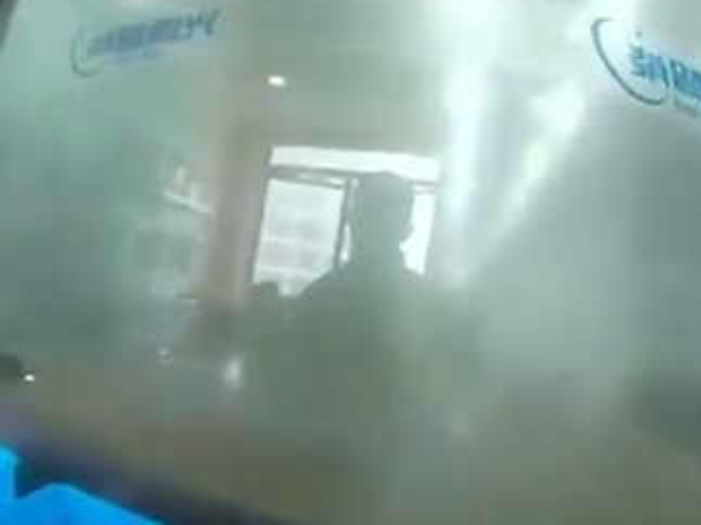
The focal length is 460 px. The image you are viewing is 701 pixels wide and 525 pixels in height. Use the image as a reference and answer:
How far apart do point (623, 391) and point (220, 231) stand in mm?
415

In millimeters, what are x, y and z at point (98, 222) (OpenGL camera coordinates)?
(-288, 59, -481)

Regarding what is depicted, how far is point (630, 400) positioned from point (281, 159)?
39.8cm

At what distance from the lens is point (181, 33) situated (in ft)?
1.580

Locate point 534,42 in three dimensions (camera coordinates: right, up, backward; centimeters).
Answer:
(19.1, 22.9, -40.3)

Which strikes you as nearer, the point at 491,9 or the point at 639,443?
the point at 639,443

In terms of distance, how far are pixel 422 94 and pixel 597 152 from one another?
0.173 meters

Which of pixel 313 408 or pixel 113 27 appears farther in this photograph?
pixel 113 27

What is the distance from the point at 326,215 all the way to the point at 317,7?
0.787ft

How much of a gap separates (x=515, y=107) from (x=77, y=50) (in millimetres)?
555

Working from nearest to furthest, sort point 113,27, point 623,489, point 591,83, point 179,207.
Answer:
point 623,489, point 591,83, point 179,207, point 113,27

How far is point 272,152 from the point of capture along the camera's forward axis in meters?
0.442

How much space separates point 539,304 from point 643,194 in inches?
6.17

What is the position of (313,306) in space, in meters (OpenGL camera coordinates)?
(-0.034, -0.041, -0.421)

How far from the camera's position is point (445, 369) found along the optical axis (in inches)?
15.45

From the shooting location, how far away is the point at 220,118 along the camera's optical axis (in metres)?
0.459

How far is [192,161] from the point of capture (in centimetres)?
46.1

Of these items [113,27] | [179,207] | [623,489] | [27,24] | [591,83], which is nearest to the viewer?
[623,489]

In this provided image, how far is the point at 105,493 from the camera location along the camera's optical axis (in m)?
0.355

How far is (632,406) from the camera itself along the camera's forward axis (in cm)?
35.5

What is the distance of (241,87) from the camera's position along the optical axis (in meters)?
0.457

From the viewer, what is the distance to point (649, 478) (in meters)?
0.341
